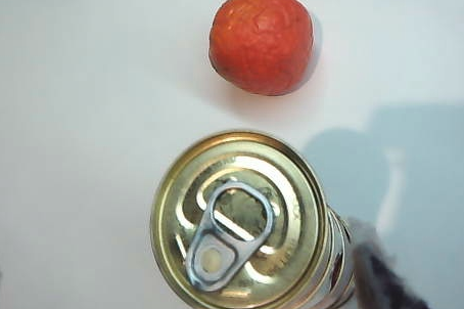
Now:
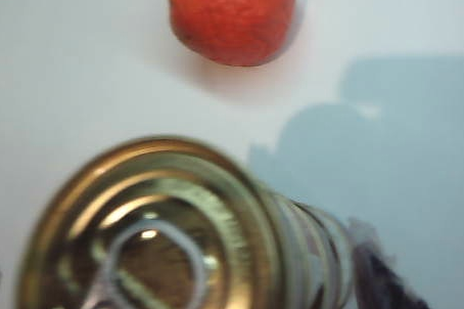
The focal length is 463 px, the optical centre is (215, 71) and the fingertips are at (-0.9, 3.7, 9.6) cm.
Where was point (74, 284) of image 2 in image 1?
[185, 221]
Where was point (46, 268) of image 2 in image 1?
[169, 209]
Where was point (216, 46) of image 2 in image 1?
[248, 77]
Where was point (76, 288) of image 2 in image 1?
[187, 223]
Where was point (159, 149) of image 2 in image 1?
[240, 138]
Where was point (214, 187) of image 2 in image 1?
[275, 163]
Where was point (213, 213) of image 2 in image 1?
[275, 178]
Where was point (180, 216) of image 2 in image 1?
[254, 180]
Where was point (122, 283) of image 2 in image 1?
[218, 220]
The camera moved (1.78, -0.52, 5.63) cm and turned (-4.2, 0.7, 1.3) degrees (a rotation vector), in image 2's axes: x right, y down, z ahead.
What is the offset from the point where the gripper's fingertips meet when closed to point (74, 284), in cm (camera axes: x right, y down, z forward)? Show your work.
In image 1: (185, 221)
Lens distortion: small
Without the rotation = (185, 221) rotated by (4.2, -0.7, -1.3) degrees = (183, 185)
Shift in x = 183 − 74 = 109 px
Pixels from centre = 183 − 215 = -32 px
Depth = (focal length × move right − pixels from centre × move ahead) ÷ shift = (463 × 1.78 − (-32) × 5.63) ÷ 109 = (824.14 − (-180.16)) ÷ 109 = 1004.3 ÷ 109 = 9.2 cm
Right of the camera = (x − centre x) × depth ÷ focal length = (74 − 215) × 9.2 ÷ 463 = -2.8 cm
Down from the camera = (y − centre y) × depth ÷ focal length = (284 − 71) × 9.2 ÷ 463 = 4.2 cm
From the fingertips = (right, down, depth) − fingertips = (-2.8, 4.2, 9.2) − (-0.9, 3.7, 9.6) = (-1.9, 0.5, -0.4) cm
Between the fingers? yes
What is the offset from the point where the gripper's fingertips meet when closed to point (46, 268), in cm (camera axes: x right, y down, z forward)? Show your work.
In image 1: (169, 209)
Lens distortion: small
Without the rotation = (169, 209) rotated by (4.2, -0.7, -1.3) degrees = (167, 174)
Shift in x = 167 − 46 = 121 px
Pixels from centre = 167 − 215 = -48 px
Depth = (focal length × move right − pixels from centre × move ahead) ÷ shift = (463 × 1.78 − (-48) × 5.63) ÷ 121 = (824.14 − (-270.24)) ÷ 121 = 1094.38 ÷ 121 = 9.0 cm
Right of the camera = (x − centre x) × depth ÷ focal length = (46 − 215) × 9.0 ÷ 463 = -3.3 cm
Down from the camera = (y − centre y) × depth ÷ focal length = (268 − 71) × 9.0 ÷ 463 = 3.8 cm
From the fingertips = (right, down, depth) − fingertips = (-3.3, 3.8, 9.0) − (-0.9, 3.7, 9.6) = (-2.4, 0.1, -0.6) cm
Between the fingers? maybe
